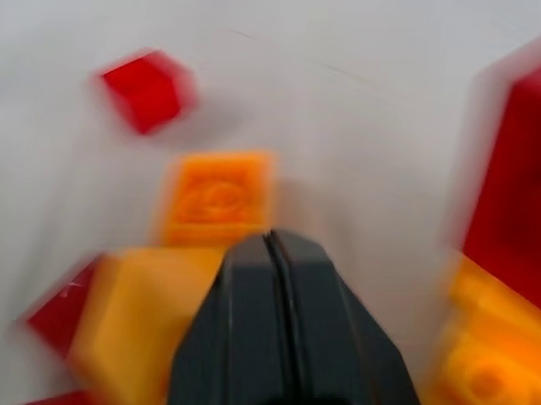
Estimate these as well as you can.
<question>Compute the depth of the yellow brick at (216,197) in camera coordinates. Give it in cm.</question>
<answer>about 14.2 cm</answer>
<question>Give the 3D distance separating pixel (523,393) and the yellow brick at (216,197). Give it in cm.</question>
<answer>about 9.0 cm</answer>
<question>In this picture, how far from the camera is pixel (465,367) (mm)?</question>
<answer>about 94 mm</answer>
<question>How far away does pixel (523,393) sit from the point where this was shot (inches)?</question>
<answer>about 3.4 in</answer>
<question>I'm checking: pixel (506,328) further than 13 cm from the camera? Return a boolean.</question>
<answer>false</answer>
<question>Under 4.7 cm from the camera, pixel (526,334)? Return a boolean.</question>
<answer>false</answer>
